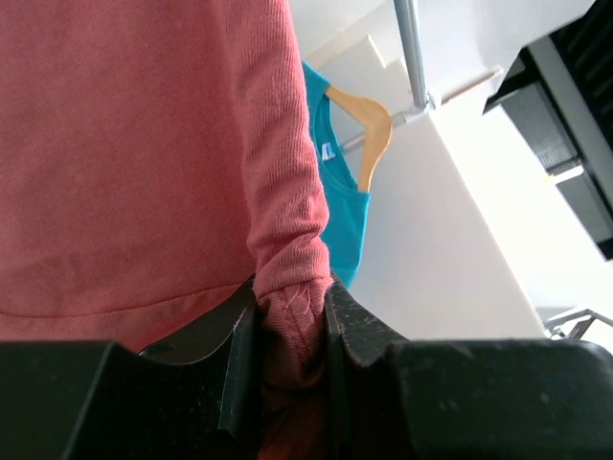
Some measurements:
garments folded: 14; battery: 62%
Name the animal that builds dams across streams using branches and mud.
The beaver

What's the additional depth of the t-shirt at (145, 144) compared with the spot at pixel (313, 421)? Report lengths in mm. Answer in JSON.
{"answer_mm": 63}

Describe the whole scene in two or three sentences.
A dark gripper at the bottom of the view is pinching a piece of reddish-pink fabric, which fills much of the left side. Behind it, a teal garment hangs on a wooden hanger from a metal rail beside white panels. A dark ceiling area with a light shows at the upper right.

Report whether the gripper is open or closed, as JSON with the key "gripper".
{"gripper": "closed"}

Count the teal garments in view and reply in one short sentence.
There is one teal garment.

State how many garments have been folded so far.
14 garments

